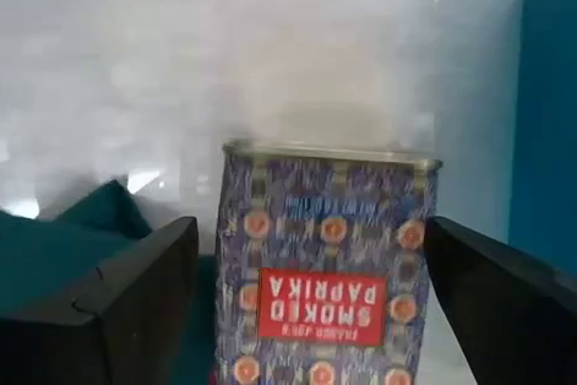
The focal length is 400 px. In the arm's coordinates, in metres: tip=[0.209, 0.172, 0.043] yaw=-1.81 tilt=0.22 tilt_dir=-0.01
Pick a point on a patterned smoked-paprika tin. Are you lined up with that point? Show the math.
Patterned smoked-paprika tin: pixel (326, 267)
Spot straight below the gripper: (316, 236)
Error right in the image ≈ 0.002 m
Error up in the image ≈ -0.009 m
Image right, in the arm's axes = (cos(yaw), sin(yaw)) = (cos(-1.81), sin(-1.81)) = (-0.237, -0.972)
Image up, in the arm's axes = (-sin(yaw), cos(yaw)) = (0.972, -0.237)
Move = error right × image right + error up × image up = 0.002 × (-0.237, -0.972) + (-0.009) × (0.972, -0.237) = (-0.009, 0.000) m
Target = tip + move = (0.209, 0.172) + (-0.009, 0.000) = (0.200, 0.172) m
Distance to move = √((-0.009)² + 0.000²) = 0.009 m
Lined up (within 0.02 m)? 0.009 < 0.02, so yes
